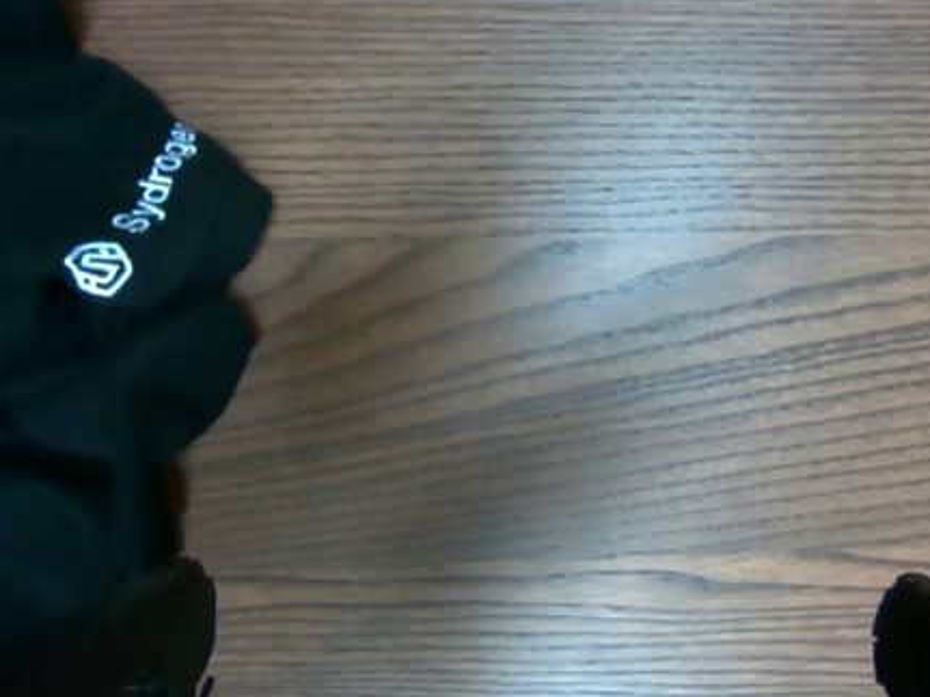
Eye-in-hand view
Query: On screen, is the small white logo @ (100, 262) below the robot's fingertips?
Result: No
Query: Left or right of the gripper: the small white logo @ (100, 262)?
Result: Left
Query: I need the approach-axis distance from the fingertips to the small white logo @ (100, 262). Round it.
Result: 12 centimetres
